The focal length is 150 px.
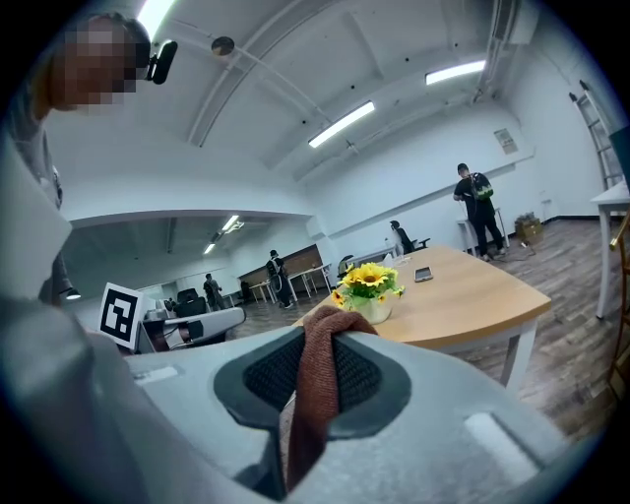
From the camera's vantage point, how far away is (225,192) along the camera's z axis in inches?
80.54

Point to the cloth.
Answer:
[310, 394]

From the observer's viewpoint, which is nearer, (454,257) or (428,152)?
(454,257)

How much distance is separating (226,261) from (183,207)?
4290 millimetres

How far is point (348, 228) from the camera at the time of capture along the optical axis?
372.5 centimetres

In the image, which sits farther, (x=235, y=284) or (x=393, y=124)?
(x=235, y=284)

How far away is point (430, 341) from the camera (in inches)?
9.46

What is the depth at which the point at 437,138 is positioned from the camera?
83.63 inches

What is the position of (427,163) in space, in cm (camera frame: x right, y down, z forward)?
(230.5, -183.3, 239.6)

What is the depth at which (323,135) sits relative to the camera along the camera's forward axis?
2023mm

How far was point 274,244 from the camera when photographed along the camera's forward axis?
199.24 inches

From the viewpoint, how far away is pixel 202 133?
160.3 cm

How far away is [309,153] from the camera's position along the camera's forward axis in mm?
3006

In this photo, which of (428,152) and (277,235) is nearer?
(428,152)

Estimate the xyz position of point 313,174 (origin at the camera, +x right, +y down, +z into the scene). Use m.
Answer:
(-0.081, -2.024, 3.633)

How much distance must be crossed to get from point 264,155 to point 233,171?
888mm

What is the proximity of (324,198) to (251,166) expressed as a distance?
196.0 centimetres

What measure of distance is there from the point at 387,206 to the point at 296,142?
2.342m
